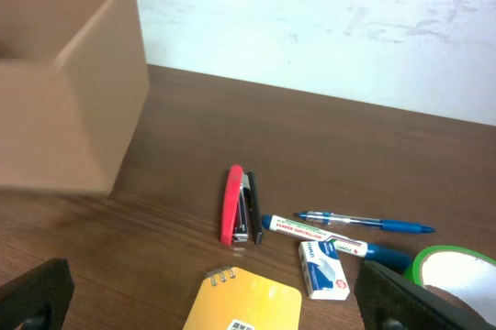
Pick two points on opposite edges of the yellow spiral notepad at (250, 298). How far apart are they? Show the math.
True span ≈ 8.4 cm
Opposite edges: (196, 298), (300, 298)
Apparent span = 300 − 196 = 104 px
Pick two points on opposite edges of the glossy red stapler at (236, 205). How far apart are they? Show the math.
True span ≈ 3.7 cm
Opposite edges: (223, 205), (258, 205)
Apparent span = 258 − 223 = 35 px
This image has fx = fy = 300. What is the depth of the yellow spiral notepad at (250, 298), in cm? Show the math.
Distance = focal length × true span ÷ apparent span = 300 × 8.4 ÷ 104 = 24.2 cm
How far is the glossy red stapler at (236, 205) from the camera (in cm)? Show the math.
Distance = focal length × true span ÷ apparent span = 300 × 3.7 ÷ 35 = 31.7 cm
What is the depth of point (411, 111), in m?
0.55
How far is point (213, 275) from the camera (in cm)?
25.2
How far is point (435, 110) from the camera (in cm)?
53.6
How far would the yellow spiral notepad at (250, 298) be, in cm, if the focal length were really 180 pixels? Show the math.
Distance = focal length × true span ÷ apparent span = 180 × 8.4 ÷ 104 = 14.5 cm
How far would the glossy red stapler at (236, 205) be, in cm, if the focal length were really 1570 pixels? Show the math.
Distance = focal length × true span ÷ apparent span = 1570 × 3.7 ÷ 35 = 166.0 cm
